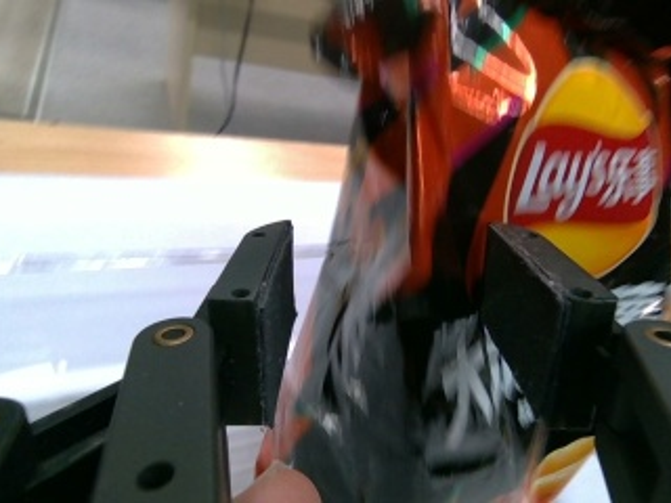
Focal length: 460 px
Of the spot at pixel column 357, row 441 and the spot at pixel column 269, row 95, the more remote from the camera is the spot at pixel column 269, row 95.
In camera coordinates, the spot at pixel column 319, row 126 has a depth of 205cm.
The depth of the spot at pixel column 598, row 122 is 12cm.
